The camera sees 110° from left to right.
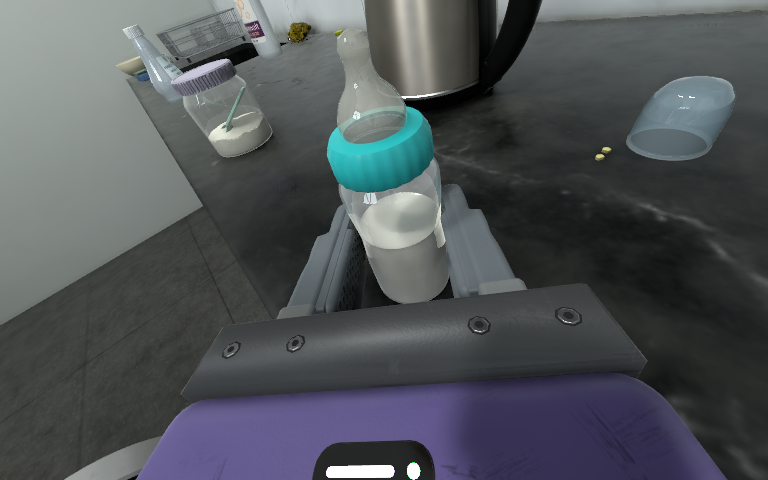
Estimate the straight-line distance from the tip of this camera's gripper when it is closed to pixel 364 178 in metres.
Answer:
0.059

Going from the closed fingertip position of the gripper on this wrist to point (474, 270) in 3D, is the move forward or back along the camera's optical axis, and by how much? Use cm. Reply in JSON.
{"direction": "back", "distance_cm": 6.7}

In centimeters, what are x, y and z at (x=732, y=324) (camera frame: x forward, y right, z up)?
(11.9, 15.3, -3.7)

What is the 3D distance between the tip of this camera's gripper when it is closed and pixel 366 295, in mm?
57

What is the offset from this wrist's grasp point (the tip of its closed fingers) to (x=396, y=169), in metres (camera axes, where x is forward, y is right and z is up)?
(-0.058, -0.005, 0.011)

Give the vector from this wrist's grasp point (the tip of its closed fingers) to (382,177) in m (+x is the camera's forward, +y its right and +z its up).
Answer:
(-0.057, -0.010, 0.009)

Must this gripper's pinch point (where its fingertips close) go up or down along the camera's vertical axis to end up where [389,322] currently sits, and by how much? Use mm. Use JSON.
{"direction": "down", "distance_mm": 33}

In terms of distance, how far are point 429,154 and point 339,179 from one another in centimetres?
3.6

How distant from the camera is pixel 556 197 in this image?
0.191 metres

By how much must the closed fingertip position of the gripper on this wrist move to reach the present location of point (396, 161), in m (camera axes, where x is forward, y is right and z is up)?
(-0.060, -0.005, 0.014)

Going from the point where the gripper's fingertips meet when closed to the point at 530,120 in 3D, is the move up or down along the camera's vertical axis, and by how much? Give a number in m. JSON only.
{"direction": "up", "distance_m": 0.104}

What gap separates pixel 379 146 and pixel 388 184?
0.044 feet

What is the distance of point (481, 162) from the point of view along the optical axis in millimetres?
238

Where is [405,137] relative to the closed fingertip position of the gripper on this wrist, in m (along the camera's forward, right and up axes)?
(-0.059, -0.002, 0.022)

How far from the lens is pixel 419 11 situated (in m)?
0.259

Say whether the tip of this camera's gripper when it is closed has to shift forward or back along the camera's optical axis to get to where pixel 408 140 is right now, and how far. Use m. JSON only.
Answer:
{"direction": "back", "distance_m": 0.060}

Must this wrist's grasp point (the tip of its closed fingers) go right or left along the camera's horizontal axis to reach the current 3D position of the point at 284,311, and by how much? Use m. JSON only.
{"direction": "left", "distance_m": 0.042}

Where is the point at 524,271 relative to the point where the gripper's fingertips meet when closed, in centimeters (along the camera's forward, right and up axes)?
(0.6, 7.3, -3.2)

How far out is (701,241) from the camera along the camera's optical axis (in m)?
0.146
